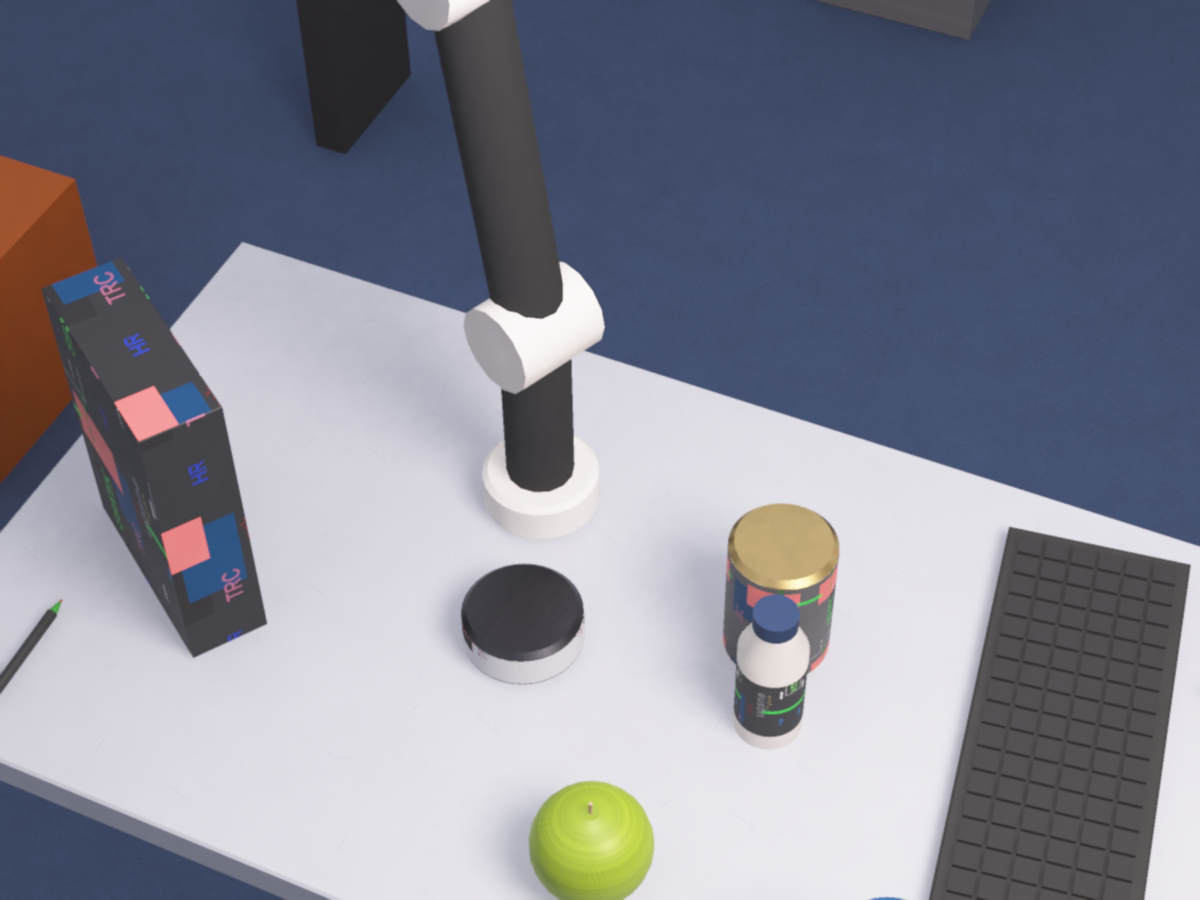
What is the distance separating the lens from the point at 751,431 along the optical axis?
1624 millimetres

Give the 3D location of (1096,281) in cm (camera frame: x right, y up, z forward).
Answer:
(61.8, 21.0, 265.5)

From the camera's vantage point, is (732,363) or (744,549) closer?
(744,549)

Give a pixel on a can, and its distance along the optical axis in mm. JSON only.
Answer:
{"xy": [784, 567], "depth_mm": 1394}

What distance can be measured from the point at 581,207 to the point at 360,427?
1175 millimetres

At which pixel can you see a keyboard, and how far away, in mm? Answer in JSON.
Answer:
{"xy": [1065, 726], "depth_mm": 1424}

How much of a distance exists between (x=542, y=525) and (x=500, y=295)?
0.673 ft

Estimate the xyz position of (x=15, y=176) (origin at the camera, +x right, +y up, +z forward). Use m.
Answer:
(-0.656, 0.307, 2.392)

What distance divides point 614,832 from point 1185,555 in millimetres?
499

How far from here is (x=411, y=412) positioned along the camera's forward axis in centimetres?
164.1

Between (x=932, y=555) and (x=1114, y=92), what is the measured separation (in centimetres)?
154.4

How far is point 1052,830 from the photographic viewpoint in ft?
4.48

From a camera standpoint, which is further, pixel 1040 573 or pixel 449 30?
pixel 1040 573

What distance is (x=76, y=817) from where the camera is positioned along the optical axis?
7.051 feet

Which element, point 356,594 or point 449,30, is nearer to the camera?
point 449,30

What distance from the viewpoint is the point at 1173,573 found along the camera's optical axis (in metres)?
1.51

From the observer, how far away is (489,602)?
147.2 cm

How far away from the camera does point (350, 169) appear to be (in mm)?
2812

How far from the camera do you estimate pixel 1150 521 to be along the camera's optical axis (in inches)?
94.24
